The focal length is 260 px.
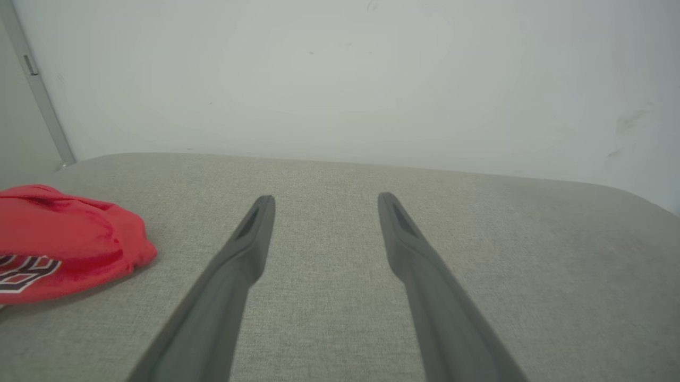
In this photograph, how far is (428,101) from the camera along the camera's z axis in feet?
1.880

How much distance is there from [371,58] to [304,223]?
38.9 centimetres

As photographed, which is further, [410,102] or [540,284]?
[410,102]

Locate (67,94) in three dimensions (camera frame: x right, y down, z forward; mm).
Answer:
(-566, -187, 516)

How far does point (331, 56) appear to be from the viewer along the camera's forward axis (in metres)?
0.515

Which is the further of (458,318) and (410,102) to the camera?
(410,102)

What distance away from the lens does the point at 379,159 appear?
2.090 feet

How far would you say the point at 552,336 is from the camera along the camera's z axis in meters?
0.208

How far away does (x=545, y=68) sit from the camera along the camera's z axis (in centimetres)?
55.4

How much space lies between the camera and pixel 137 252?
21.0cm

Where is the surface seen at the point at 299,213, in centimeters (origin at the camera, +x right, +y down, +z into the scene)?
(-4.5, 3.5, 30.5)

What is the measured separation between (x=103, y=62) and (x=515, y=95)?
871 mm

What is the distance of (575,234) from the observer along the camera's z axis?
1.083ft

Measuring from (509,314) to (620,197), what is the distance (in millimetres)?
478

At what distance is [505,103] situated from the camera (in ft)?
1.930

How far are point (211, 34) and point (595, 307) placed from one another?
26.58 inches

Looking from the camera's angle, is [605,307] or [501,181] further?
[501,181]

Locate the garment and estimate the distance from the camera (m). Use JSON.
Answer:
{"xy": [64, 241], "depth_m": 0.188}
